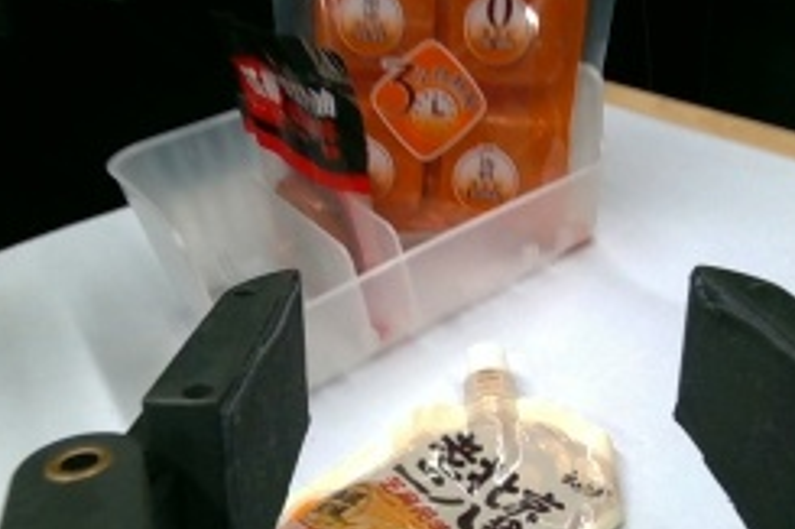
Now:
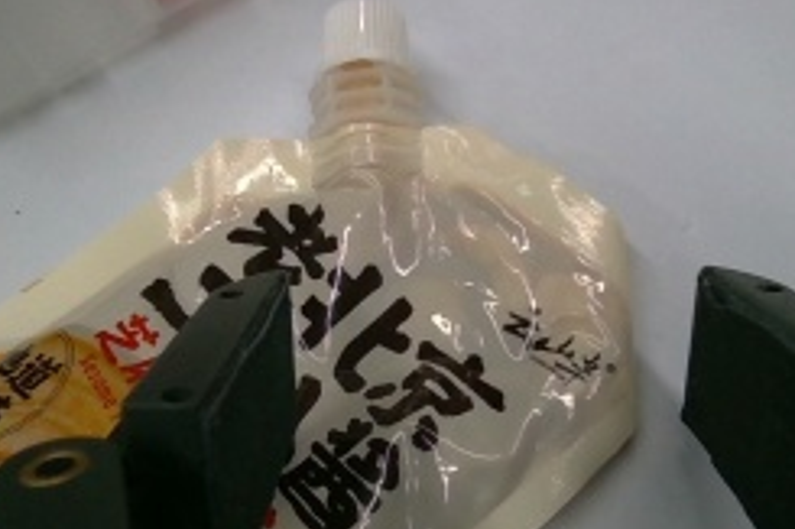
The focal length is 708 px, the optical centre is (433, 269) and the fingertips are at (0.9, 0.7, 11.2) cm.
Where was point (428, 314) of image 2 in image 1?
[526, 478]
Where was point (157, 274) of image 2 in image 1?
[397, 462]
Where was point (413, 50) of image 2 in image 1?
[509, 365]
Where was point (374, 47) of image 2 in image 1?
[495, 362]
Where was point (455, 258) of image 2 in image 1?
[537, 453]
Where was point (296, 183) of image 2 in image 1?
[458, 423]
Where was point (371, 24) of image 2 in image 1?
[493, 352]
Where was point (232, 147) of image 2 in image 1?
[424, 408]
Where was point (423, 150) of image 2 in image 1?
[519, 408]
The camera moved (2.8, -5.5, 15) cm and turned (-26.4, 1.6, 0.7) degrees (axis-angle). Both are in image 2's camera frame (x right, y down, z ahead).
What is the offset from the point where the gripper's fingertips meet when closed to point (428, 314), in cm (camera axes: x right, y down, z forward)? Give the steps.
Same point in image 1: (526, 478)
Lens distortion: small
With the camera's turn undone = (526, 478) rotated by (26.4, -1.6, -0.7) degrees = (504, 144)
Shift in y = 144 - 314 = -170 px
Pixels from centre = 144 - 269 = -125 px
Depth = (focal length * move down - pixels from centre * move ahead) / shift = (708 * (-5.5) - (-125) * 15) / (-170) = (-3894 - (-1875)) / (-170) = -2019 / (-170) = 11.9 cm
Right of the camera = (x - centre x) * depth / focal length = (428 - 433) * 11.9 / 708 = -0.1 cm
Down from the camera = (y - centre y) * depth / focal length = (314 - 269) * 11.9 / 708 = 0.8 cm
From the fingertips = (right, down, depth) - fingertips = (-0.1, 0.8, 11.9) - (0.9, 0.7, 11.2) = (-1.0, 0.1, 0.7) cm
Between the fingers? maybe
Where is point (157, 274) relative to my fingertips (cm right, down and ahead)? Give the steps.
Same point in image 1: (397, 462)
Lens distortion: small
With the camera's turn undone = (397, 462) rotated by (26.4, -1.6, -0.7) degrees = (378, 130)
Shift in x = 378 - 157 = 221 px
Pixels from centre = 378 - 433 = -55 px
Depth = (focal length * move right - pixels from centre * move ahead) / shift = (708 * 2.8 - (-55) * 15) / 221 = (1982.4 - (-825)) / 221 = 2807.4 / 221 = 12.7 cm
Right of the camera = (x - centre x) * depth / focal length = (157 - 433) * 12.7 / 708 = -5.0 cm
Down from the camera = (y - centre y) * depth / focal length = (274 - 269) * 12.7 / 708 = 0.1 cm
From the fingertips = (right, down, depth) - fingertips = (-5.0, 0.1, 12.7) - (0.9, 0.7, 11.2) = (-5.9, -0.6, 1.5) cm
Between the fingers? no
